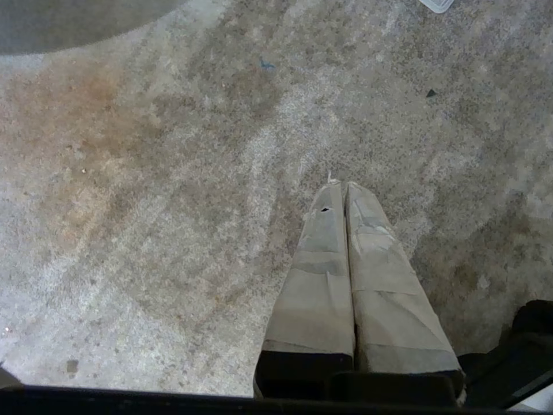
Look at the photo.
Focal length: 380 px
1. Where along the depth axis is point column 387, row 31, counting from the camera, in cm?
The camera sees point column 387, row 31 at a depth of 52.9 centimetres.
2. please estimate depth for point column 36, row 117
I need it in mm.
Point column 36, row 117 has a depth from the camera of 586 millimetres.
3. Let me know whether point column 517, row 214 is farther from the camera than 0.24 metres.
Yes.
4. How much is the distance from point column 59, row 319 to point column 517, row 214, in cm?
The distance of point column 59, row 319 from point column 517, row 214 is about 71.9 centimetres.
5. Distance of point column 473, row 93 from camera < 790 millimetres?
Yes.
